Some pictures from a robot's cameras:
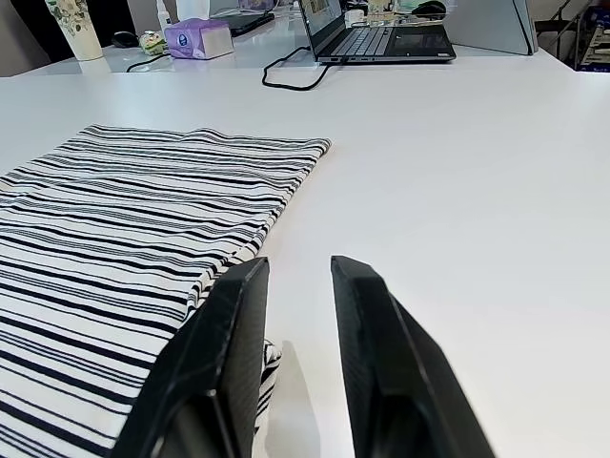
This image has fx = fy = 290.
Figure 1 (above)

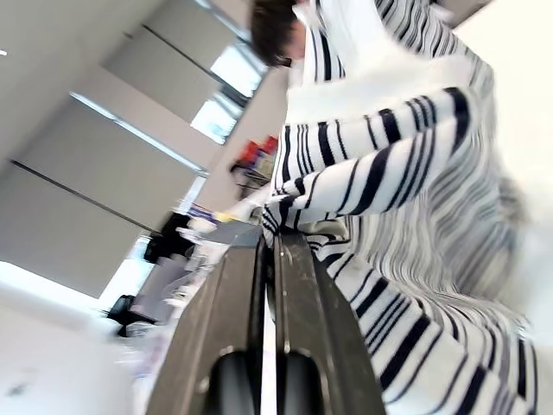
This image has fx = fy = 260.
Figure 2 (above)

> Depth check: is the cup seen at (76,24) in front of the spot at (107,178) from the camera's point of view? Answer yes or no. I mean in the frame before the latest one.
No
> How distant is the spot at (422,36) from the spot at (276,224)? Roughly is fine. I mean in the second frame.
18cm
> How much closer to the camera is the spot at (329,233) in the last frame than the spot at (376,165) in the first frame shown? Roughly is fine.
17cm
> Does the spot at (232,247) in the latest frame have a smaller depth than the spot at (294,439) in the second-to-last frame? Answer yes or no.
Yes
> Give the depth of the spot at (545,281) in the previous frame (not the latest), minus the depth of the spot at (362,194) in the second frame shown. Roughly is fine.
9cm
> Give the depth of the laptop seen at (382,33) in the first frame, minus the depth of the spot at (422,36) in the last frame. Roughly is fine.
49cm
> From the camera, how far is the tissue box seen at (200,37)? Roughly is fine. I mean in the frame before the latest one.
62cm
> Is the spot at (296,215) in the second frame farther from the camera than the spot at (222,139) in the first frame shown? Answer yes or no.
No
